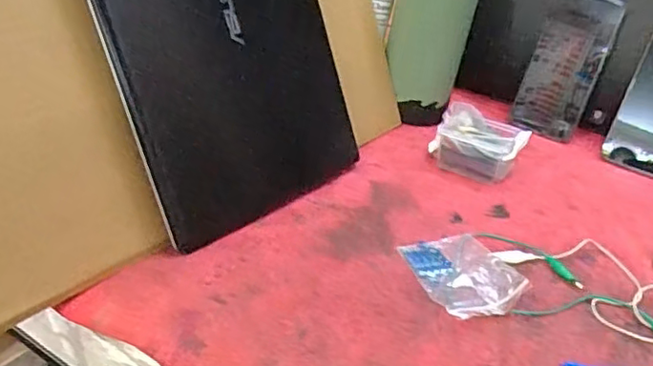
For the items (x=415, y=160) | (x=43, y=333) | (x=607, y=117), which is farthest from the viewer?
(x=607, y=117)

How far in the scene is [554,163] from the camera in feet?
2.204

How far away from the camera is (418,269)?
494mm

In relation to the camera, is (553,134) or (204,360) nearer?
(204,360)

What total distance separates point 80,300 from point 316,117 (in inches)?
10.80

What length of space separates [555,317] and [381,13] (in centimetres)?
40.2

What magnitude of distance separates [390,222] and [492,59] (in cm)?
33.5

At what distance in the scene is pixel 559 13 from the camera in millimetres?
726

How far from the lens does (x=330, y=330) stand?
1.378ft

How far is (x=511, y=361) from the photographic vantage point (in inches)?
16.41

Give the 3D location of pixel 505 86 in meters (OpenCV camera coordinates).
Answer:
(0.224, -0.121, 0.769)

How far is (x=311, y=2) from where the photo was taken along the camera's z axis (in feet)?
1.912

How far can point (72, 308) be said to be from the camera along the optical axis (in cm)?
41.4

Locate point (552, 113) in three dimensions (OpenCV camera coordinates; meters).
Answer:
(0.274, -0.084, 0.746)

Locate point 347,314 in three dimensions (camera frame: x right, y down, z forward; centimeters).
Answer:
(1.5, 9.4, 43.7)

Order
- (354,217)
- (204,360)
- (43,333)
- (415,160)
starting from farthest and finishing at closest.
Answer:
(415,160) > (354,217) > (43,333) > (204,360)

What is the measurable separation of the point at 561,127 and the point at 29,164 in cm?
59.4

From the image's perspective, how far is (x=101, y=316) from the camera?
397 millimetres

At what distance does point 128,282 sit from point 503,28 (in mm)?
559

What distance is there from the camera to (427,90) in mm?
706

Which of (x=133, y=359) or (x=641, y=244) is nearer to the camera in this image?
(x=133, y=359)

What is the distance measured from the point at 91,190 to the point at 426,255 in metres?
0.267

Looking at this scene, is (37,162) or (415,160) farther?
(415,160)
